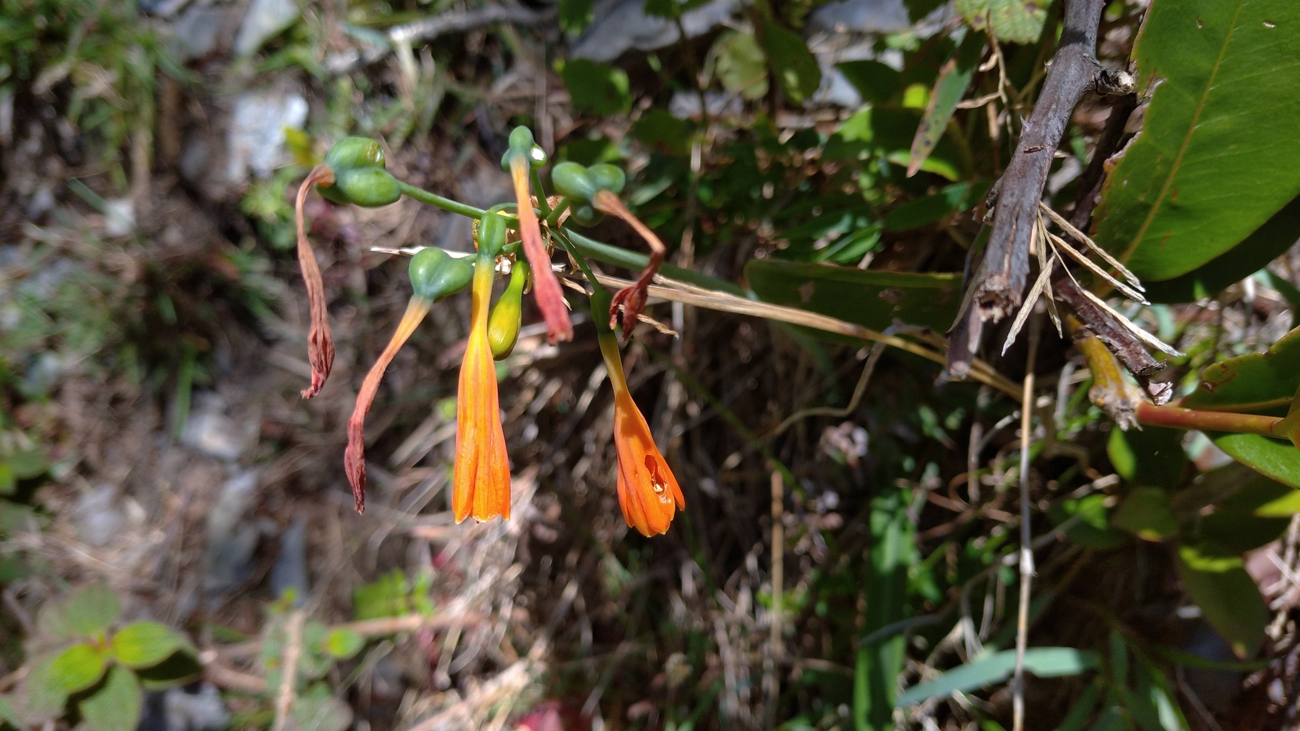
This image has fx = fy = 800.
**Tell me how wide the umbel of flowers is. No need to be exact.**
about 72 millimetres

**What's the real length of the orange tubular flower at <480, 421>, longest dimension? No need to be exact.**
about 39 millimetres

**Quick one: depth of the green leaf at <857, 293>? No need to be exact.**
about 145 millimetres

